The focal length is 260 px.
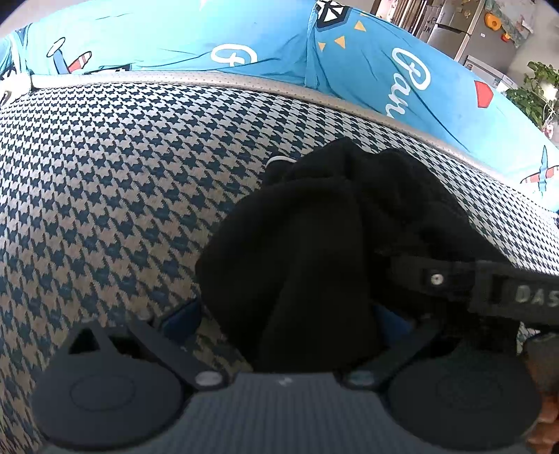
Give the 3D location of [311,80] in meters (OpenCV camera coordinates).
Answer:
(0.041, -0.252, 0.352)

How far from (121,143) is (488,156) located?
2.079 feet

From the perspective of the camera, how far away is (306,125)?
30.2cm

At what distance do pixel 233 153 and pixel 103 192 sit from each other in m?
0.131

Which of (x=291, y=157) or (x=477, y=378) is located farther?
(x=291, y=157)

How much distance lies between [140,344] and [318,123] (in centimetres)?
31.8

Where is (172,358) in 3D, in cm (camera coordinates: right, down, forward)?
(-3.2, 3.3, 6.4)

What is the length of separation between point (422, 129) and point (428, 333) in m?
0.438

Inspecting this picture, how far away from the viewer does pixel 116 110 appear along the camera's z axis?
0.843 feet

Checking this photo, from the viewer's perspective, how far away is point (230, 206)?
0.208 m

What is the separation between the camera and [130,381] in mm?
50

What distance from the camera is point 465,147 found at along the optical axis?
398mm

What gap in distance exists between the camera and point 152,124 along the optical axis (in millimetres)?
251

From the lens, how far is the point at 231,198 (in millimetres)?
213

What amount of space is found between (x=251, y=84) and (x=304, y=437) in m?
0.410

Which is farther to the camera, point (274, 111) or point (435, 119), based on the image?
point (435, 119)

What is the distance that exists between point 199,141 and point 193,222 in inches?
4.20

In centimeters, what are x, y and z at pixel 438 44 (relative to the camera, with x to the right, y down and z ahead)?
(142.5, -181.6, 156.9)

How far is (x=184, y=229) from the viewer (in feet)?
0.614

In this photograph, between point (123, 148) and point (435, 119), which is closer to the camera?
point (123, 148)

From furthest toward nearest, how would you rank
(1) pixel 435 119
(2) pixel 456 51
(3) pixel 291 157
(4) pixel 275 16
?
(2) pixel 456 51 > (1) pixel 435 119 > (4) pixel 275 16 > (3) pixel 291 157

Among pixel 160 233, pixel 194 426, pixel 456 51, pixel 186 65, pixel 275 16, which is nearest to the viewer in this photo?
pixel 194 426

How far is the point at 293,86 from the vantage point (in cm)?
35.3
